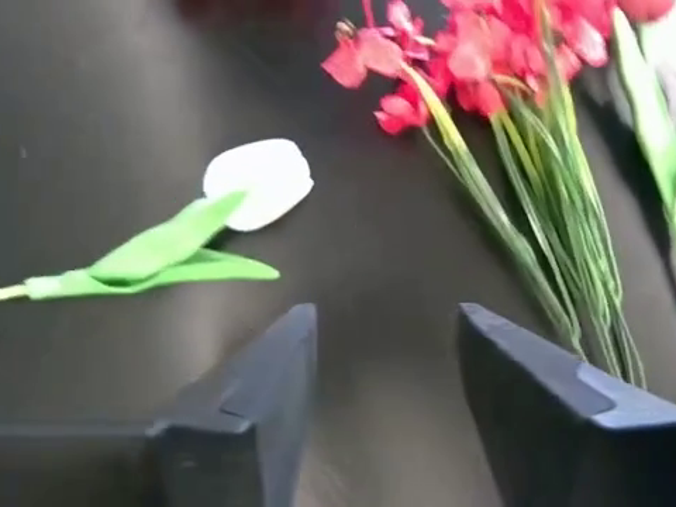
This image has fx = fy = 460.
Question: Which object has the greater depth, the spot at x=292, y=416 or the spot at x=130, y=71? Answer in a sentence.
Answer: That would be the spot at x=130, y=71.

Question: Distance between the spot at x=126, y=218 and the spot at x=397, y=373 please
Give it in inches. Tell me briefly.
Answer: 5.8 in or so.

Question: Need depth of the spot at x=126, y=218 from the camera. Give it in inches. Tell me briefly.
Answer: About 8.5 in.

Question: What's the straight distance from the spot at x=520, y=313 over to the spot at x=549, y=293? Give it in inches. Tell me briefly.
Answer: ~0.7 in

Question: depth from camera for the spot at x=549, y=293
Give it in inches. Tell me briefly.
Answer: 8.2 in from the camera.

Question: camera to the spot at x=520, y=313 distance pls
Give it in inches. Answer in a sentence.
Answer: The camera is 8.5 in from the spot at x=520, y=313.

